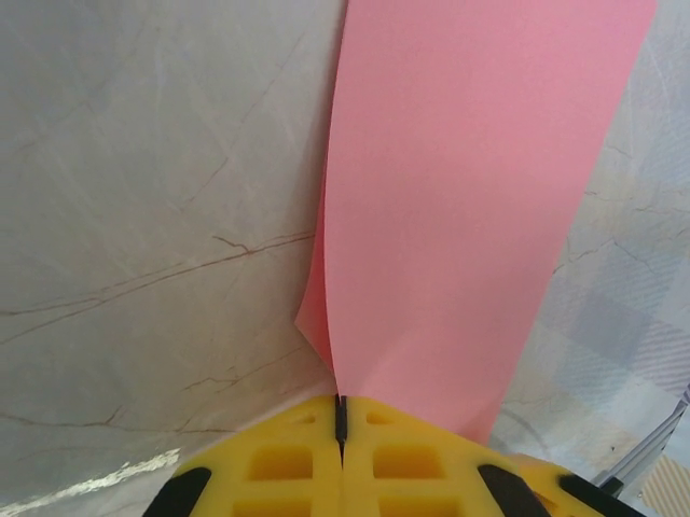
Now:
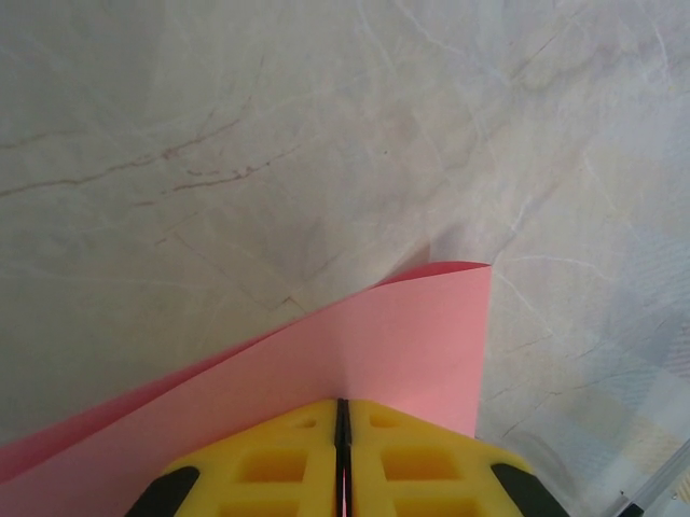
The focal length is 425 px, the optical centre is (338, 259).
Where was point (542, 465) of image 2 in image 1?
[586, 336]
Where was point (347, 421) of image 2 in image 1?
on the gripper
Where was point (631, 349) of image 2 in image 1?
[661, 242]
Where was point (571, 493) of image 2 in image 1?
[589, 406]
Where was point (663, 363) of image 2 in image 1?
[671, 289]
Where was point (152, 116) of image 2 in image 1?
out of view
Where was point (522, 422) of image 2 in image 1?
[591, 254]
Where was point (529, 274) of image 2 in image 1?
[639, 61]
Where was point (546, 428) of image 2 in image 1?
[599, 283]
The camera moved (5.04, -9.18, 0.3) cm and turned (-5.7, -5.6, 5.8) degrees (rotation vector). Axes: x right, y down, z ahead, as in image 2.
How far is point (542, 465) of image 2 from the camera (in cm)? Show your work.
Match in image 1: (586, 336)
Lens distortion: small
With the camera's turn undone = (586, 336) rotated by (5.7, 5.6, -5.8) degrees = (647, 268)
Disparity in y = 268 - 465 = -197 px
Pixels from centre = 268 - 259 = 9 px
Depth = (focal length × move down - pixels from centre × move ahead) / disparity = (425 × (-9.18) - 9 × 0.3) / (-197) = (-3901.5 - 2.7) / (-197) = -3904.2 / (-197) = 19.8 cm
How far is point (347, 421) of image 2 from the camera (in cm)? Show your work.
Match in image 1: it moves with the camera, so can't triangulate
Depth by eye ≈ 7.7 cm
